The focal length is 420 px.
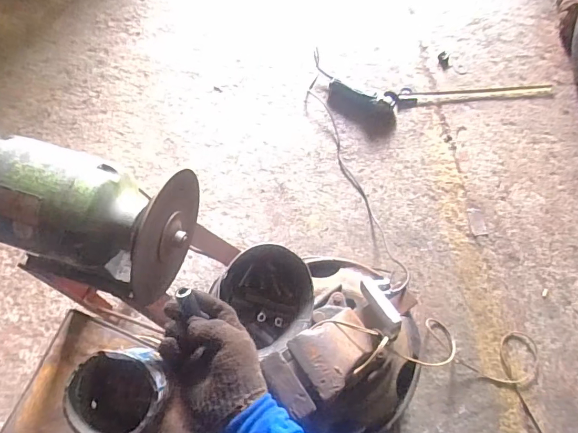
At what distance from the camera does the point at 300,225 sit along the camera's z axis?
1536mm

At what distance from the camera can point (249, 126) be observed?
1.689 meters

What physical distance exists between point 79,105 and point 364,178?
121.8 cm

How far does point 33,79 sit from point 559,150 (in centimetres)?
224.9

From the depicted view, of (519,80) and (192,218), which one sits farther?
(519,80)

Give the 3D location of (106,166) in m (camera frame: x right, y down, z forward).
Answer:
(-0.260, -0.072, 0.593)

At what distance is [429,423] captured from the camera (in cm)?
132.4

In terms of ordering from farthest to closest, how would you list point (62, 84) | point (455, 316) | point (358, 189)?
point (62, 84)
point (358, 189)
point (455, 316)

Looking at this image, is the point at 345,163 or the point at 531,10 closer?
the point at 345,163

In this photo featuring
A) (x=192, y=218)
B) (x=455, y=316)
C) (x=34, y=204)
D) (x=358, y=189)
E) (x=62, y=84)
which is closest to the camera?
(x=34, y=204)

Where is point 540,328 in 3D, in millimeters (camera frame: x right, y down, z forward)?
(885, 393, 1463)

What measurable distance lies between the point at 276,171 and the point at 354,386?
0.827 metres

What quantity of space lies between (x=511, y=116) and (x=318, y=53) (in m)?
0.879

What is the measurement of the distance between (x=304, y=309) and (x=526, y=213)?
1.082 m

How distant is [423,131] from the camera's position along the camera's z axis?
5.619ft

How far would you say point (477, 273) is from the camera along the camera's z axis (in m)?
1.507

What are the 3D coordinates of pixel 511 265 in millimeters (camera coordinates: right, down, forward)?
(819, 181, 1533)

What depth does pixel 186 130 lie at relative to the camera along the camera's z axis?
5.548 feet

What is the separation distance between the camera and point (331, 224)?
60.67 inches

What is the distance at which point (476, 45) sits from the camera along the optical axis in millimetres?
1891

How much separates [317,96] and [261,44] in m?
0.405

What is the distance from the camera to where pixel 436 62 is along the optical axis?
6.050 feet

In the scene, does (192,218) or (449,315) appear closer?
(192,218)
